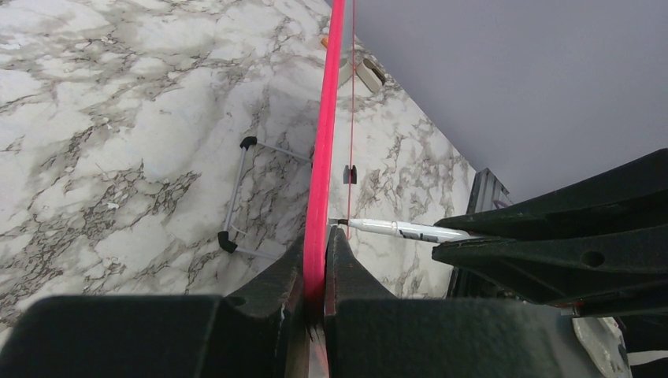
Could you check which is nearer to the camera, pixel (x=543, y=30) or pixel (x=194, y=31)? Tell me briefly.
Pixel (x=194, y=31).
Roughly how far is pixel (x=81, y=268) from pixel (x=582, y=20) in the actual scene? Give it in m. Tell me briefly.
approx 0.833 m
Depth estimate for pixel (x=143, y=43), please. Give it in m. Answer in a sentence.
I'd say 0.405 m.
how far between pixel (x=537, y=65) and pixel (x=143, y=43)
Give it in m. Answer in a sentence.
It's about 0.704 m.
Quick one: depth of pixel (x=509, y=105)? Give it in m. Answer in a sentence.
Its depth is about 0.749 m.
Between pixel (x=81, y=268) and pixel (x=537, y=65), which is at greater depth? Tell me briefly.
Pixel (x=537, y=65), by depth.
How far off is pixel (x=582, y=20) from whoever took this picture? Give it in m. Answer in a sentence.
The depth is 0.618 m.
